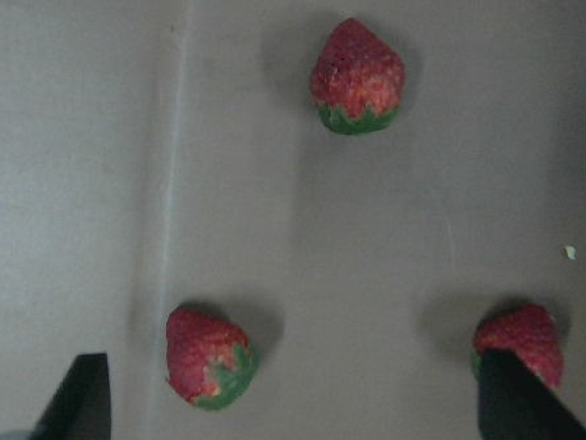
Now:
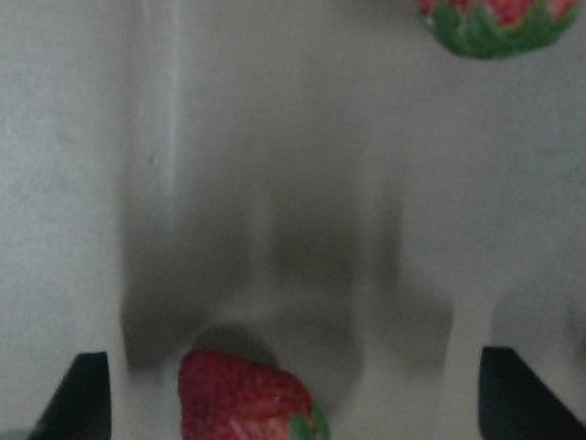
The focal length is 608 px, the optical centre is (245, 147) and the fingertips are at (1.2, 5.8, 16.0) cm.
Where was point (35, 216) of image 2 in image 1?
[83, 218]
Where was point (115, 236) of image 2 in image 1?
[133, 233]
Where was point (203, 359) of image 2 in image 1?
[182, 311]
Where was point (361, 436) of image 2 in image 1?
[282, 374]
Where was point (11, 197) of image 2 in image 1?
[69, 205]
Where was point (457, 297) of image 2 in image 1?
[342, 282]
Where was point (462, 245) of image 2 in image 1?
[345, 248]
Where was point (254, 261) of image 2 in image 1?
[218, 252]
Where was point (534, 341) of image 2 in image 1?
[391, 312]
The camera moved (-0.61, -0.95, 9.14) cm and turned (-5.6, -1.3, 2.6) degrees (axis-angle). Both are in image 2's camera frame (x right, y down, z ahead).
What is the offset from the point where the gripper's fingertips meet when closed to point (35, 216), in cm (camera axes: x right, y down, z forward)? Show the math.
Same point in image 1: (83, 218)
Lens distortion: small
Corrected for the turn = (83, 218) rotated by (5.6, 1.3, -2.6) degrees = (101, 165)
Parallax in x = 101 − 35 = 66 px
Pixels from centre = 101 − 245 = -144 px
Depth = (focal length × move right − pixels from centre × move ahead) ÷ parallax = (608 × (-0.61) − (-144) × 9.14) ÷ 66 = (-370.88 − (-1316.16)) ÷ 66 = 945.28 ÷ 66 = 14.3 cm
Right of the camera = (x − centre x) × depth ÷ focal length = (35 − 245) × 14.3 ÷ 608 = -4.9 cm
Down from the camera = (y − centre y) × depth ÷ focal length = (216 − 147) × 14.3 ÷ 608 = 1.6 cm
Offset = (right, down, depth) − fingertips = (-4.9, 1.6, 14.3) − (1.2, 5.8, 16.0) = (-6.1, -4.2, -1.7) cm
Between the fingers? no
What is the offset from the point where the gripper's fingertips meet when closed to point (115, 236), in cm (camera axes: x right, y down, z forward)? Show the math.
Same point in image 1: (133, 233)
Lens distortion: small
Corrected for the turn = (133, 233) rotated by (5.6, 1.3, -2.6) degrees = (151, 177)
Parallax in y = 177 − 236 = -59 px
Pixels from centre = 177 − 147 = 30 px
Depth = (focal length × move down − pixels from centre × move ahead) ÷ parallax = (608 × (-0.95) − 30 × 9.14) ÷ (-59) = (-577.6 − 274.2) ÷ (-59) = -851.8 ÷ (-59) = 14.4 cm
Right of the camera = (x − centre x) × depth ÷ focal length = (115 − 245) × 14.4 ÷ 608 = -3.1 cm
Down from the camera = (y − centre y) × depth ÷ focal length = (236 − 147) × 14.4 ÷ 608 = 2.1 cm
Offset = (right, down, depth) − fingertips = (-3.1, 2.1, 14.4) − (1.2, 5.8, 16.0) = (-4.3, -3.7, -1.6) cm
Between the fingers? no
